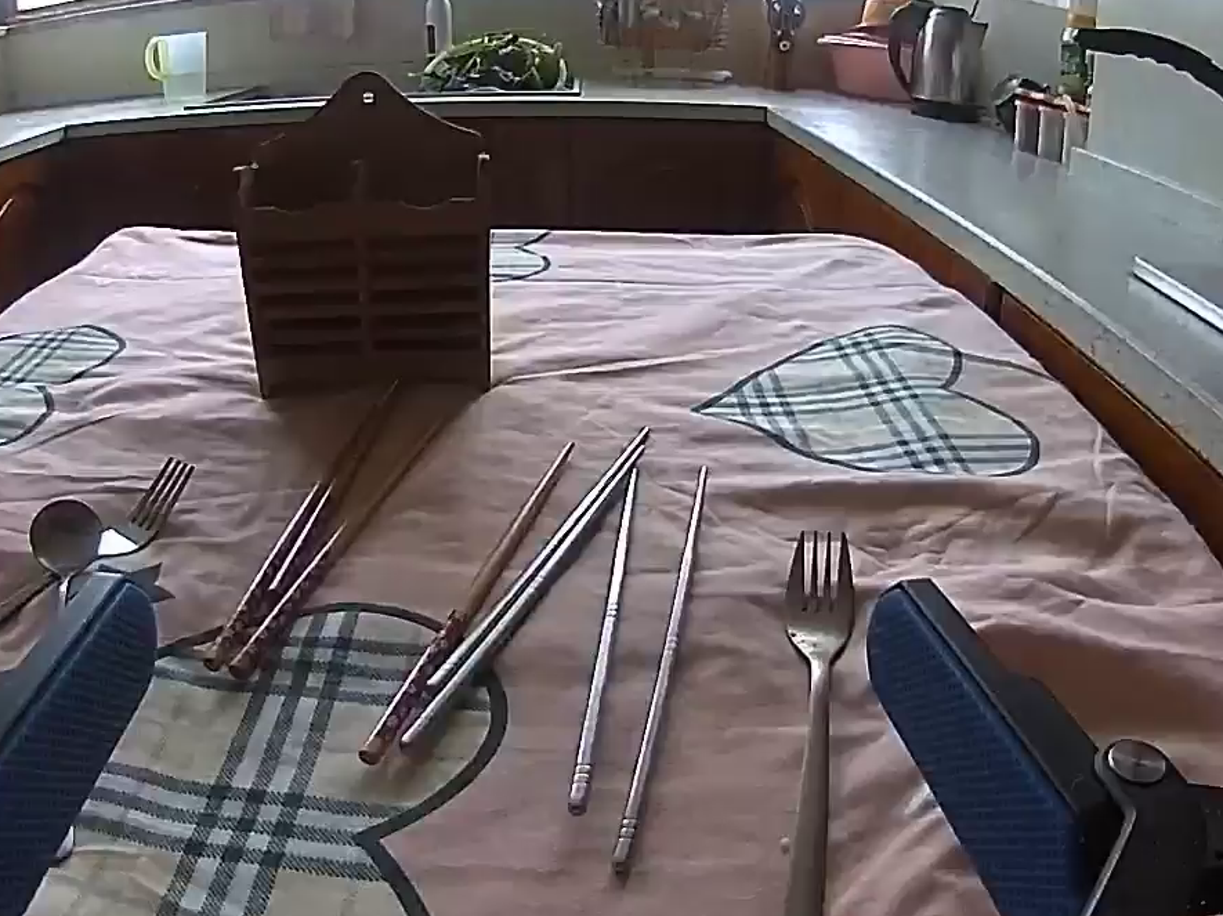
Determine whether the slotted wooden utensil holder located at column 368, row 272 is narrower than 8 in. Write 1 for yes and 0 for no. 1
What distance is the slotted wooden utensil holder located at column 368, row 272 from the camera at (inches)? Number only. 18.8
